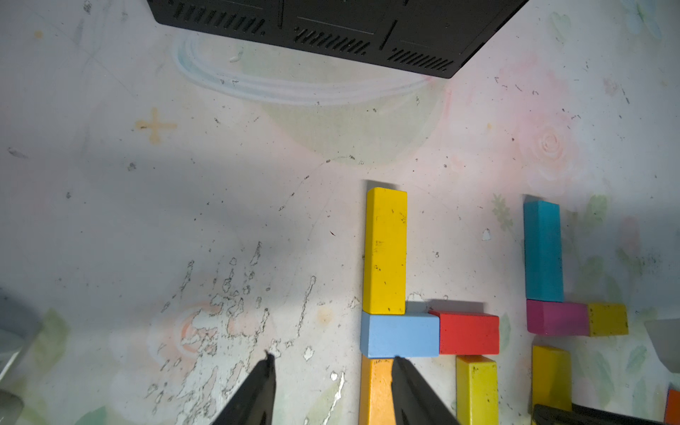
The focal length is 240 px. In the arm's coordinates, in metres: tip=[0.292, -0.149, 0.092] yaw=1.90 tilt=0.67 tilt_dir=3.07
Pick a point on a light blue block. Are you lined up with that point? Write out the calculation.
Light blue block: pixel (399, 334)
Going straight down, the gripper lands at: (301, 312)
Offset right in the picture ~ 0.071 m
Offset up in the picture ~ -0.017 m
Picture right, in the arm's axes = (cos(yaw), sin(yaw)) = (cos(1.90), sin(1.90)) = (-0.323, 0.946)
Picture up, in the arm's axes = (-sin(yaw), cos(yaw)) = (-0.946, -0.323)
Move = offset right * picture right + offset up * picture up = 0.071 * (-0.323, 0.946) + (-0.017) * (-0.946, -0.323) = (-0.007, 0.073) m
Target = tip + move = (0.292, -0.149) + (-0.007, 0.073) = (0.285, -0.076) m
Length of the move = sqrt((-0.007)**2 + 0.073**2) = 0.073 m
Lined up (within 0.02 m)? 0.073 >= 0.02, so no
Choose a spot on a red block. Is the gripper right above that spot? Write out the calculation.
Red block: pixel (468, 334)
Going straight down, the gripper lands at: (301, 312)
Offset right in the picture ~ 0.135 m
Offset up in the picture ~ -0.022 m
Picture right, in the arm's axes = (cos(yaw), sin(yaw)) = (cos(1.90), sin(1.90)) = (-0.323, 0.946)
Picture up, in the arm's axes = (-sin(yaw), cos(yaw)) = (-0.946, -0.323)
Move = offset right * picture right + offset up * picture up = 0.135 * (-0.323, 0.946) + (-0.022) * (-0.946, -0.323) = (-0.023, 0.135) m
Target = tip + move = (0.292, -0.149) + (-0.023, 0.135) = (0.269, -0.014) m
Length of the move = sqrt((-0.023)**2 + 0.135**2) = 0.137 m
Lined up (within 0.02 m)? 0.137 >= 0.02, so no
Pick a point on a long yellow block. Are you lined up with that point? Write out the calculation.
Long yellow block: pixel (384, 250)
Going straight down, the gripper lands at: (301, 312)
Offset right in the picture ~ 0.061 m
Offset up in the picture ~ 0.042 m
Picture right, in the arm's axes = (cos(yaw), sin(yaw)) = (cos(1.90), sin(1.90)) = (-0.323, 0.946)
Picture up, in the arm's axes = (-sin(yaw), cos(yaw)) = (-0.946, -0.323)
Move = offset right * picture right + offset up * picture up = 0.061 * (-0.323, 0.946) + 0.042 * (-0.946, -0.323) = (-0.059, 0.044) m
Target = tip + move = (0.292, -0.149) + (-0.059, 0.044) = (0.233, -0.105) m
Length of the move = sqrt((-0.059)**2 + 0.044**2) = 0.074 m
Lined up (within 0.02 m)? 0.074 >= 0.02, so no
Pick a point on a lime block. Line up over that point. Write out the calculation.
Lime block: pixel (477, 390)
Going straight down, the gripper lands at: (301, 312)
Offset right in the picture ~ 0.140 m
Offset up in the picture ~ -0.063 m
Picture right, in the arm's axes = (cos(yaw), sin(yaw)) = (cos(1.90), sin(1.90)) = (-0.323, 0.946)
Picture up, in the arm's axes = (-sin(yaw), cos(yaw)) = (-0.946, -0.323)
Move = offset right * picture right + offset up * picture up = 0.140 * (-0.323, 0.946) + (-0.063) * (-0.946, -0.323) = (0.014, 0.153) m
Target = tip + move = (0.292, -0.149) + (0.014, 0.153) = (0.306, 0.004) m
Length of the move = sqrt(0.014**2 + 0.153**2) = 0.154 m
Lined up already (within 0.02 m)? 0.154 >= 0.02, so no
